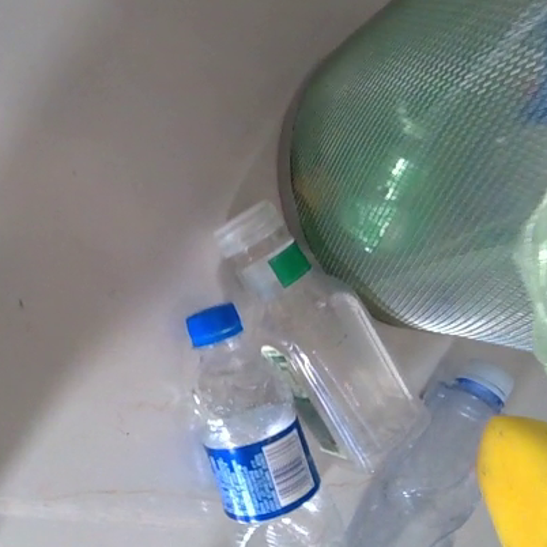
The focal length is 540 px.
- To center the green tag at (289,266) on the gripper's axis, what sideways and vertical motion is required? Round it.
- It's 5 centimetres right and 7 centimetres down in the gripper's frame.
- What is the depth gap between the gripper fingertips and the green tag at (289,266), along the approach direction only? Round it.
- Estimated 20 centimetres.
